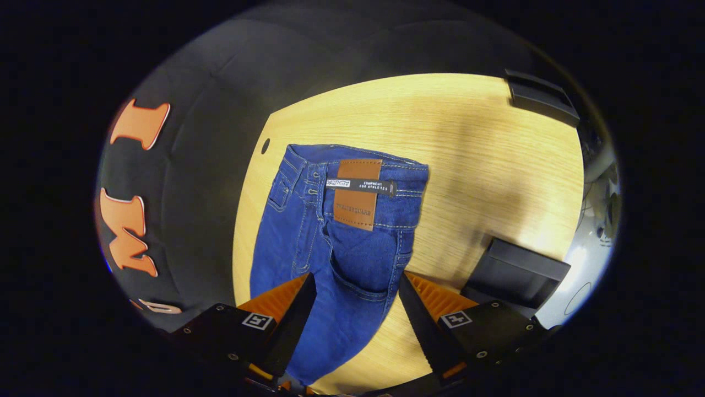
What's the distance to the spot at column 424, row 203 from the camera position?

Its depth is about 0.129 m.

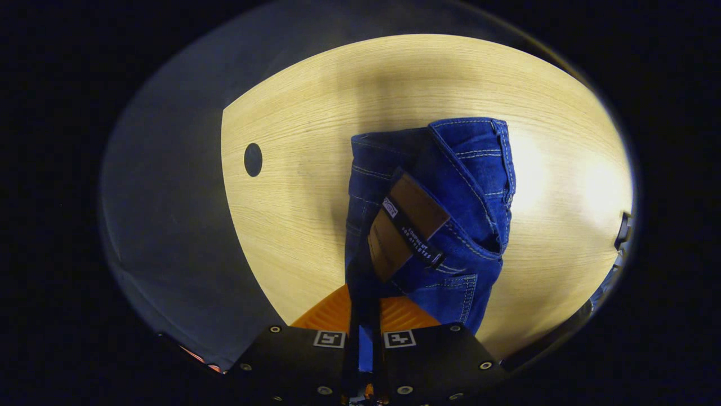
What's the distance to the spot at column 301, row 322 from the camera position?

Its depth is about 0.076 m.

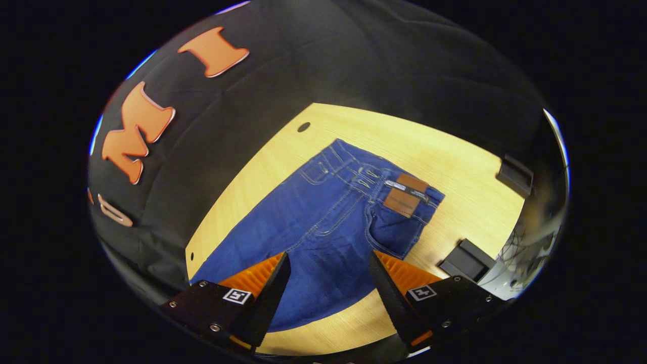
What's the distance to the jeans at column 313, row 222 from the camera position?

Its depth is about 0.244 m.

